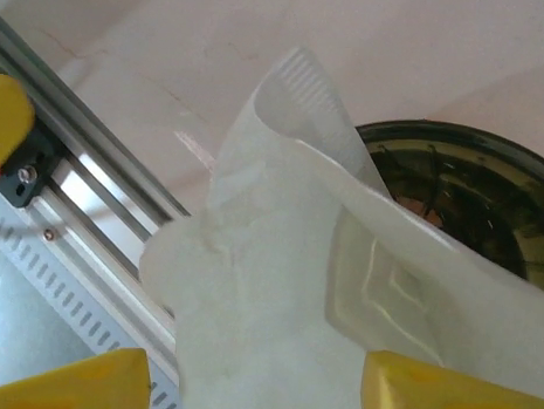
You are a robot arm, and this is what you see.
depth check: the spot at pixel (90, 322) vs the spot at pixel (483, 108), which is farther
The spot at pixel (90, 322)
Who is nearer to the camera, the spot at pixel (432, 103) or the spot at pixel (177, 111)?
The spot at pixel (432, 103)
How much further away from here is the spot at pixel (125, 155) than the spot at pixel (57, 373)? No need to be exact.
253 millimetres
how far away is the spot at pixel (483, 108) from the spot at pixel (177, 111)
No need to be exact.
188 millimetres
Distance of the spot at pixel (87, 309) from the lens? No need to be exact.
366 millimetres
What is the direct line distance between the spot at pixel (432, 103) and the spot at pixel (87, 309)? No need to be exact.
298 millimetres
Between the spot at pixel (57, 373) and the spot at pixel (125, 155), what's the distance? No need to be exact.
270 millimetres
